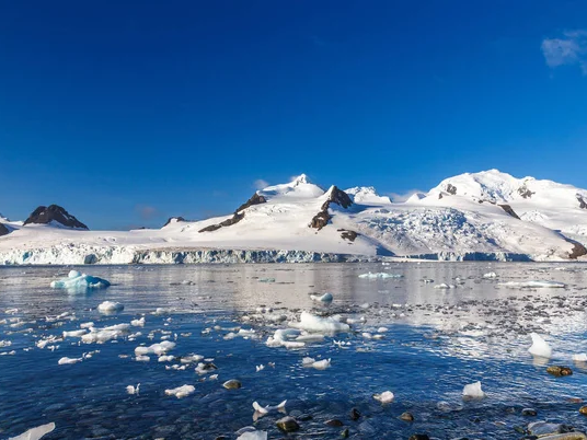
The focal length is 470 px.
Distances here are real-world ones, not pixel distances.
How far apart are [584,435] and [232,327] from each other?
14204mm

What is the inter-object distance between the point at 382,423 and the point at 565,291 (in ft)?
109

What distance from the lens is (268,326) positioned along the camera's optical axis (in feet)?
65.4

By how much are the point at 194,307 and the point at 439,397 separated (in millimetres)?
19540

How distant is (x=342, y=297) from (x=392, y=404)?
23.6 meters

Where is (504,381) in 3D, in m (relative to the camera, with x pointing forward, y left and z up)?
(11.29, -5.09, -3.91)

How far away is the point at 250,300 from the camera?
31285 mm

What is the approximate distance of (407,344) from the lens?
15.8 metres

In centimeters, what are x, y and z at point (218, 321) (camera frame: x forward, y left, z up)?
(2183, 343, -465)

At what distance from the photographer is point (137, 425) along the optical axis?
8902mm

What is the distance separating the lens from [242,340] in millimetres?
16715

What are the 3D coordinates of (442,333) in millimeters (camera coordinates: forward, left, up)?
(17694, -5633, -4279)

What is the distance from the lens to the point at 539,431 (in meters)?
8.10

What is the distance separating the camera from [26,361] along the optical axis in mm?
13877

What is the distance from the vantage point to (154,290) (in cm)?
4046

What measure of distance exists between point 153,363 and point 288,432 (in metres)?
6.39

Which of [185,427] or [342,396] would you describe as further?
[342,396]

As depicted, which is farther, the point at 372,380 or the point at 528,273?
the point at 528,273

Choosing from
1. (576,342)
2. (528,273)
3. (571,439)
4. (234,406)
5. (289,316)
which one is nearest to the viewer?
(571,439)

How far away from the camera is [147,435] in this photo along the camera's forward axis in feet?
27.7

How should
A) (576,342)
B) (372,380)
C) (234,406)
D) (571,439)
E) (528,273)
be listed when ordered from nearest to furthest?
(571,439), (234,406), (372,380), (576,342), (528,273)

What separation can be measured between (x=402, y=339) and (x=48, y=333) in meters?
13.4

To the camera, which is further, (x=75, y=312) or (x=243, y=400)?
(x=75, y=312)
